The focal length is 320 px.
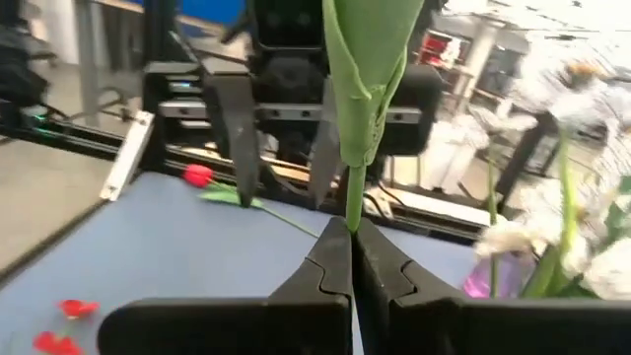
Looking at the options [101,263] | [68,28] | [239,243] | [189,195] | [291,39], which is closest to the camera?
[291,39]

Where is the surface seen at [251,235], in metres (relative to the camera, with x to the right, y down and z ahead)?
(-0.101, 0.084, 0.475)

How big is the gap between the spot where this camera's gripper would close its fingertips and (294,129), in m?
0.125

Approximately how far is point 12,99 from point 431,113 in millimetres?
672

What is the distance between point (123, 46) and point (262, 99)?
2.700m

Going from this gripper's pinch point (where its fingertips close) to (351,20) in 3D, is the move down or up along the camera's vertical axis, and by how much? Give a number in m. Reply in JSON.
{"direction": "up", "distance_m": 0.054}

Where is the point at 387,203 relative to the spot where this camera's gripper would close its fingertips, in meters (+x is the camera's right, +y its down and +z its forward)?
(0.122, 0.030, 0.513)

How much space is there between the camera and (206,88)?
0.188m

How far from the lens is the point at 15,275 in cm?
32.3

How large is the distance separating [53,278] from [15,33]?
0.435 meters

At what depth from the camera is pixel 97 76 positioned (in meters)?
2.128

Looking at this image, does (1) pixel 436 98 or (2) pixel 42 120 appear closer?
(1) pixel 436 98

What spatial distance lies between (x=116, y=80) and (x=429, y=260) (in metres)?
2.711

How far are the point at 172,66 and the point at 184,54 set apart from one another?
0.336 meters

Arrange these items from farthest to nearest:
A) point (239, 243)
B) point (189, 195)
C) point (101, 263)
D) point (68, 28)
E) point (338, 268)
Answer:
1. point (68, 28)
2. point (189, 195)
3. point (239, 243)
4. point (101, 263)
5. point (338, 268)

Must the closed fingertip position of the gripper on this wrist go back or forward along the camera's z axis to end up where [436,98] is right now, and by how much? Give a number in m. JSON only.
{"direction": "forward", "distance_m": 0.101}

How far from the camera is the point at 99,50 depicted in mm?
2054

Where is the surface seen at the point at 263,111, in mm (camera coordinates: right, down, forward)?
(-37, -43, 208)

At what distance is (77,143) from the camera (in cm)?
56.0

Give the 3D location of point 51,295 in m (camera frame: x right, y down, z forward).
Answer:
(-0.266, 0.116, 0.313)

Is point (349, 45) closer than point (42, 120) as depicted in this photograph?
Yes

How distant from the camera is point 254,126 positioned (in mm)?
174

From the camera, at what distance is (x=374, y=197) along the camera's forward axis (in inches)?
24.72

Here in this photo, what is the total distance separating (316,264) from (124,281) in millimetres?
363

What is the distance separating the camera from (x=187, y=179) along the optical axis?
21.50 inches

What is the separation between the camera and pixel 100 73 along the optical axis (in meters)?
2.165

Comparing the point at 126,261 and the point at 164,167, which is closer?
the point at 126,261
